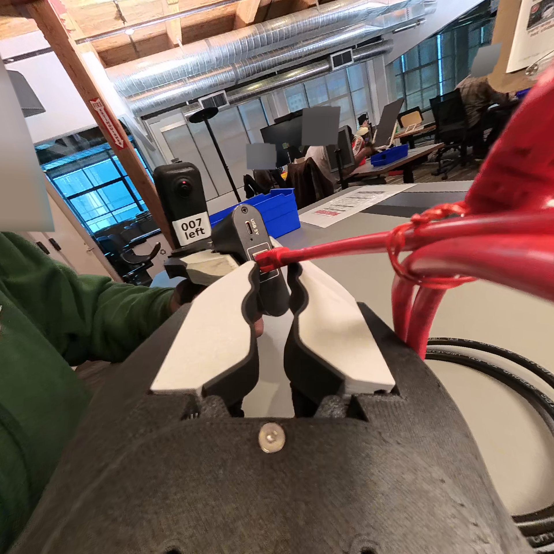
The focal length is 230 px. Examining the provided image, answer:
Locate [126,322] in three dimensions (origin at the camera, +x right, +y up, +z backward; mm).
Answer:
(-206, -62, -318)

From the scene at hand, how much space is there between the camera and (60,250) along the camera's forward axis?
9.729 ft

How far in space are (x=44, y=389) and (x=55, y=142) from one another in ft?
17.109

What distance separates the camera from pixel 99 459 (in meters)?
0.050

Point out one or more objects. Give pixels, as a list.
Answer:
- window wall (335, 91)

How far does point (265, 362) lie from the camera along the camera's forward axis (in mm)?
244

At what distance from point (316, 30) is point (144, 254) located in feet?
16.641

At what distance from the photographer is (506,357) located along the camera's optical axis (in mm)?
154

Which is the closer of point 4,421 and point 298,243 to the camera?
point 4,421

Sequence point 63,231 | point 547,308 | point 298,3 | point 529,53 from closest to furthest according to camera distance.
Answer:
point 547,308, point 529,53, point 63,231, point 298,3

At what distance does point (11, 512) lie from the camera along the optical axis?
0.576ft

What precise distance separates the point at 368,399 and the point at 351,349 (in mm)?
16

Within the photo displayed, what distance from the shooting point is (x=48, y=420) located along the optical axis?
0.755 feet

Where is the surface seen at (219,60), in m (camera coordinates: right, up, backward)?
(-0.989, 3.706, -3.972)

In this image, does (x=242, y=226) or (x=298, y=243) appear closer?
(x=242, y=226)

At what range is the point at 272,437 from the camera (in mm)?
52

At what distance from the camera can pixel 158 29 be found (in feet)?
12.205

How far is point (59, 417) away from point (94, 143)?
5438mm
